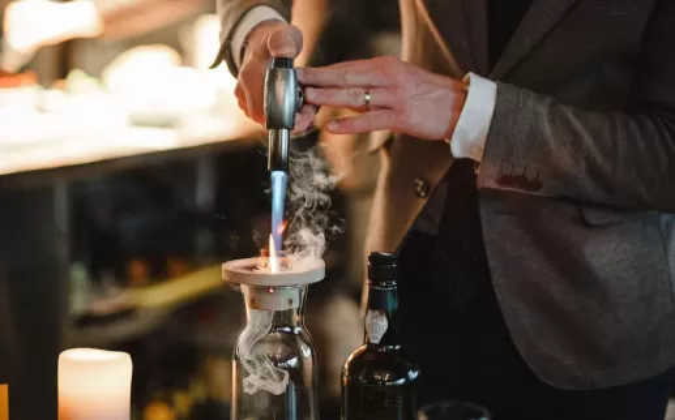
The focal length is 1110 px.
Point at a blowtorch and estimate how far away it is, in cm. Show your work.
Pixel: (281, 111)
Endpoints: (278, 170), (283, 59)
Apparent size = √((283 - 278)² + (170 - 59)²) = 111 px
Actual size ≈ 11.9 cm
Distance = focal length · actual size / apparent size = 1110 · 11.9 / 111 = 119.0 cm
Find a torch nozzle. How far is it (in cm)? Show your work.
Pixel: (278, 150)
Endpoints: (277, 170), (280, 129)
Apparent size = √((280 - 277)² + (170 - 129)²) = 41 px
Actual size ≈ 4.4 cm
Distance = focal length · actual size / apparent size = 1110 · 4.4 / 41 = 119.1 cm
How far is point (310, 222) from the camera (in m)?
1.654
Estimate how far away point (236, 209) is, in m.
1.586
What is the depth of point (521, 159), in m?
1.339
